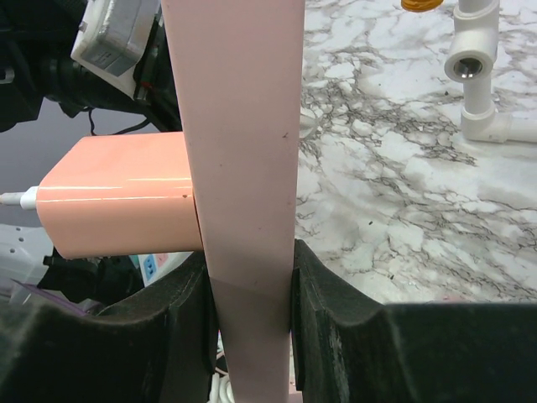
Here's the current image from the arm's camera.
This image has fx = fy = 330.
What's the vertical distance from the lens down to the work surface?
The camera is at 15.0 inches.
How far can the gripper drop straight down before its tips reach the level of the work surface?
The tips are 10.3 inches up.
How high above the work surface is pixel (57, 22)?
Its height is 13.2 inches.
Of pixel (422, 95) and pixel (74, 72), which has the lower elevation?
Pixel (422, 95) is lower.
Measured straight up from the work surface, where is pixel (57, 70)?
It's 12.2 inches up.
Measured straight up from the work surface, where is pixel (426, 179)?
It's 0.0 inches up.
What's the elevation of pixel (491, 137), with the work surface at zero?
It's 0.6 inches up.
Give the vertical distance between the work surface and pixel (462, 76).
Its height is 5.3 inches.
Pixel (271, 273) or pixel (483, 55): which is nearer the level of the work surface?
It's pixel (483, 55).
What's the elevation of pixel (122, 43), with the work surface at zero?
It's 12.7 inches up.
